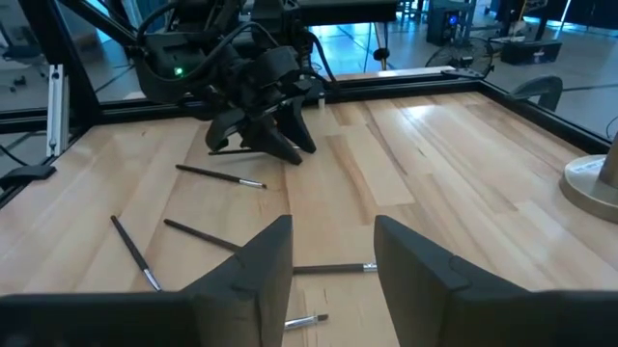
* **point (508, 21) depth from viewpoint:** 358 cm
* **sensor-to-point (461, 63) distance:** 252 cm
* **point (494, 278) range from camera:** 6 cm
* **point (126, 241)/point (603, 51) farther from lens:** point (603, 51)
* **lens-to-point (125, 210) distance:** 34 cm
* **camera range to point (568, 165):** 34 cm
